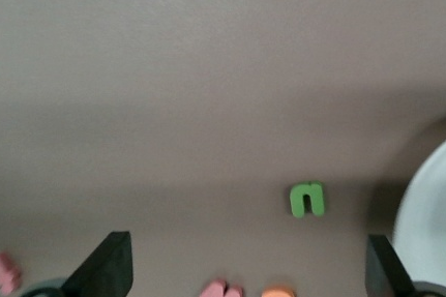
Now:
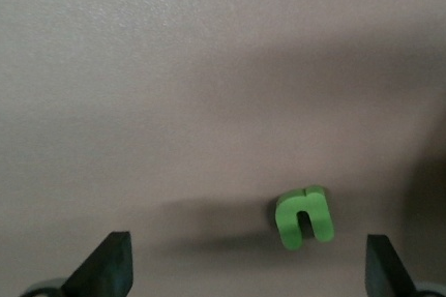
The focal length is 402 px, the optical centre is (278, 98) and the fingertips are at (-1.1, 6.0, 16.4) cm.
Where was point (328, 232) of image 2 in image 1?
[321, 210]
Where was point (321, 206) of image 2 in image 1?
[318, 193]
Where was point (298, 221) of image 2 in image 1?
[303, 200]
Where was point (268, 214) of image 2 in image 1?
[285, 194]
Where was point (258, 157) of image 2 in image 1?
[284, 158]
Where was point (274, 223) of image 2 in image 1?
[288, 199]
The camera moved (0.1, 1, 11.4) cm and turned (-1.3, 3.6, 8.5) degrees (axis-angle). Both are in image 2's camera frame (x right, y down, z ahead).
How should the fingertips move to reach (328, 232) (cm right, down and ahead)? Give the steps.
Match in image 1: (321, 210)
Lens distortion: small
Corrected for the turn = (321, 210) rotated by (1.3, -3.6, -8.5) degrees = (311, 194)
Parallax in y = 194 - 232 = -38 px
Pixels from centre = 194 - 98 = 96 px
Depth = (focal length · move down - pixels from centre · move ahead) / parallax = (402 · 1 - 96 · 11.4) / (-38) = (402 - 1094.4) / (-38) = -692.4 / (-38) = 18.2 cm
Right of the camera = (x - centre x) · depth / focal length = (328 - 278) · 18.2 / 402 = 2.3 cm
Down from the camera = (y - centre y) · depth / focal length = (232 - 98) · 18.2 / 402 = 6.1 cm
From the fingertips = (right, down, depth) - fingertips = (2.3, 6.1, 18.2) - (-1.1, 6.0, 16.4) = (3.4, 0.1, 1.8) cm
Between the fingers? no
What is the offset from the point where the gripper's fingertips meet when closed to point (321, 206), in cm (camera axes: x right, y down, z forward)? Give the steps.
Match in image 1: (318, 193)
Lens distortion: small
Corrected for the turn = (318, 193) rotated by (1.3, -3.6, -8.5) degrees = (305, 178)
Parallax in y = 178 - 206 = -28 px
Pixels from centre = 178 - 98 = 80 px
Depth = (focal length · move down - pixels from centre · move ahead) / parallax = (402 · 1 - 80 · 11.4) / (-28) = (402 - 912) / (-28) = -510 / (-28) = 18.2 cm
Right of the camera = (x - centre x) · depth / focal length = (321 - 278) · 18.2 / 402 = 1.9 cm
Down from the camera = (y - centre y) · depth / focal length = (206 - 98) · 18.2 / 402 = 4.9 cm
From the fingertips = (right, down, depth) - fingertips = (1.9, 4.9, 18.2) - (-1.1, 6.0, 16.4) = (3.0, -1.1, 1.8) cm
Between the fingers? no
